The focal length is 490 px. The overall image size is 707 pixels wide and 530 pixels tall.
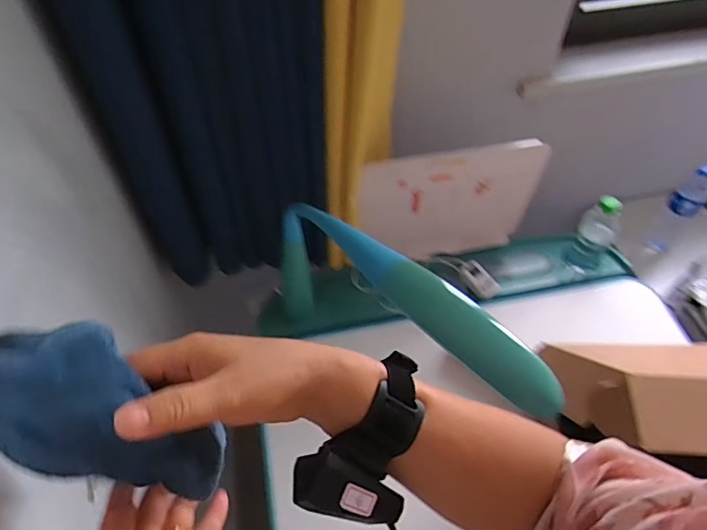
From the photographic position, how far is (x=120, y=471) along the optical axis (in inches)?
10.51

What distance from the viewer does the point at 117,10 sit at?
58.6cm

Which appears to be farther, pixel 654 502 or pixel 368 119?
pixel 368 119

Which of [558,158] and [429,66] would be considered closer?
[429,66]

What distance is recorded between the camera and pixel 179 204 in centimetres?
80.8

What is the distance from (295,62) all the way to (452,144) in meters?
0.553

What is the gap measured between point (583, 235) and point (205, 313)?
0.899m

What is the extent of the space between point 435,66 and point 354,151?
0.383 metres

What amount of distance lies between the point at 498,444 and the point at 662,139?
99.0cm

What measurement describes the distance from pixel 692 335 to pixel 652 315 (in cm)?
8.0

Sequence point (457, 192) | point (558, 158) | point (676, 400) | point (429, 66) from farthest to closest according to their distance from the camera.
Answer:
1. point (558, 158)
2. point (429, 66)
3. point (457, 192)
4. point (676, 400)

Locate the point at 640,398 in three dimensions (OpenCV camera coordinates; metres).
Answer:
(0.316, 0.147, 0.544)

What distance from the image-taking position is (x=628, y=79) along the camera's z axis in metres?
1.157

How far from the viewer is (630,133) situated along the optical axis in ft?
3.805

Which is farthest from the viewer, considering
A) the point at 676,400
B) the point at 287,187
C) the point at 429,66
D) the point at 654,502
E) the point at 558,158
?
the point at 558,158

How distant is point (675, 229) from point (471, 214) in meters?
0.520

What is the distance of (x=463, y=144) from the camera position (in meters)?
1.084

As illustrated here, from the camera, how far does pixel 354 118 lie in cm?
71.2

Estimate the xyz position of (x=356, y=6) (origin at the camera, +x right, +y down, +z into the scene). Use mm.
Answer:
(3, -313, 596)

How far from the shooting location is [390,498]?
31.6cm

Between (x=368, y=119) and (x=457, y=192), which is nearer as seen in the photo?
(x=368, y=119)

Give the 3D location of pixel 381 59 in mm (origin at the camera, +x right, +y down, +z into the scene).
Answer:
(38, -277, 662)

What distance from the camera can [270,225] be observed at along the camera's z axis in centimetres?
87.8
